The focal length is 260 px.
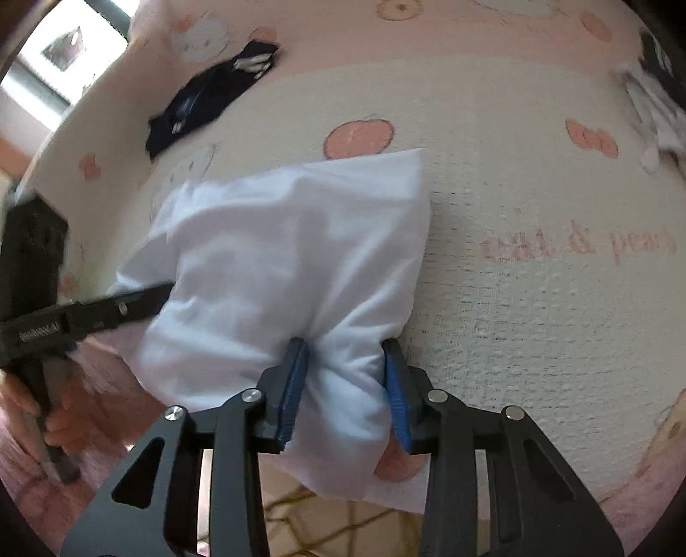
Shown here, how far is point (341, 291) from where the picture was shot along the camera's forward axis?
11.9cm

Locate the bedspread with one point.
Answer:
(536, 300)

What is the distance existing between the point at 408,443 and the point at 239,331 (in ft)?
0.296

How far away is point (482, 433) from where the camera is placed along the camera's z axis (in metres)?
0.061

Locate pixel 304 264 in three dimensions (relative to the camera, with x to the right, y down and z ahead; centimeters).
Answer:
(-1.8, -0.9, 12.2)

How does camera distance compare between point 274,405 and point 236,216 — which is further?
point 236,216

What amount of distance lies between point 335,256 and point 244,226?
49 mm

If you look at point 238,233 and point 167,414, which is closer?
point 167,414

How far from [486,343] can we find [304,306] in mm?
109

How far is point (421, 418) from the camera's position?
7.0 cm

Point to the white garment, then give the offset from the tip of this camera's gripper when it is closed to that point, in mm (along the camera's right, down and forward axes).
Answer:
(292, 266), offset (-24, -45, -8)

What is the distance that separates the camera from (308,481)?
4.24 inches

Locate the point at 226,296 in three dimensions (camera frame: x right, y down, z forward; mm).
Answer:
(-58, 6, 123)

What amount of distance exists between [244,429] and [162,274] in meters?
0.121

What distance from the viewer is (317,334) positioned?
0.120m

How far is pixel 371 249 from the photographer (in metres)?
0.119

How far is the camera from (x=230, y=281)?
0.124 metres

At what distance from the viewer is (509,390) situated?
0.406ft
